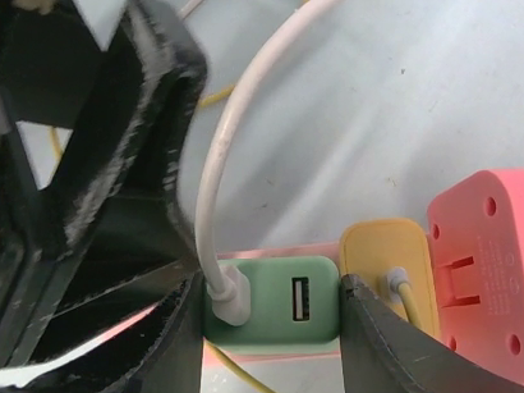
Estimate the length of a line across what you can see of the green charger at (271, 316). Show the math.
Physical span ~ 2.7 cm
Edge pixels: (271, 257), (271, 353)
Span in the image = 353 - 257 = 96 px
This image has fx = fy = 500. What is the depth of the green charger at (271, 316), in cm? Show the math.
Distance from the camera = focal length * physical span / span in the image = 500 * 2.7 / 96 = 14.1 cm
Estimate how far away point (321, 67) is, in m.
0.241
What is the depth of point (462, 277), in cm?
16.5
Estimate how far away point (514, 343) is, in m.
0.141
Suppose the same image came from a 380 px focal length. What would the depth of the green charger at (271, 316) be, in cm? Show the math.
Distance from the camera = focal length * physical span / span in the image = 380 * 2.7 / 96 = 10.7 cm
